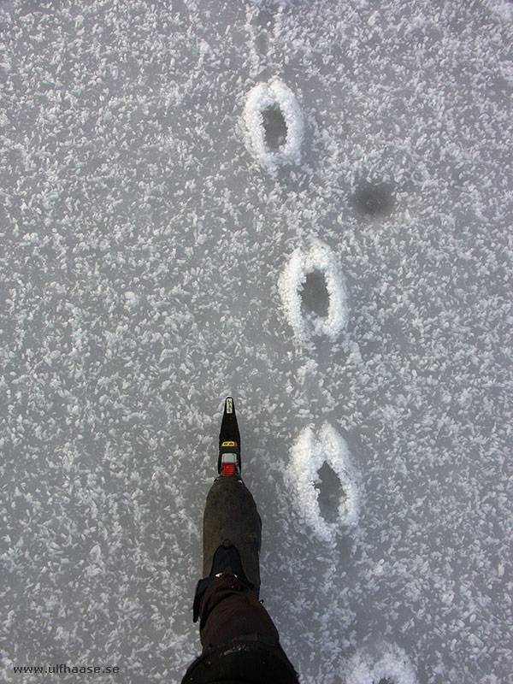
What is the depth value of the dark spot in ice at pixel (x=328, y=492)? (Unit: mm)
Depth: 1186 millimetres.

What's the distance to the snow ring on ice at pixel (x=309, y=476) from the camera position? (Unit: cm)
It's roughly 116.9 centimetres from the lens.

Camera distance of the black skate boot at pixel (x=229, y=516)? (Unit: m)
1.119 metres, roughly.

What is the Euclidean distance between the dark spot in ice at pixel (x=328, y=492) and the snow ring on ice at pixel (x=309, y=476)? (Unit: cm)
Somewhere around 5.7 centimetres.

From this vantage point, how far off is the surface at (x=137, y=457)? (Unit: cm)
The camera is 118.2 centimetres from the surface at (x=137, y=457).

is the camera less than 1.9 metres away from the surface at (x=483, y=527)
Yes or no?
Yes.

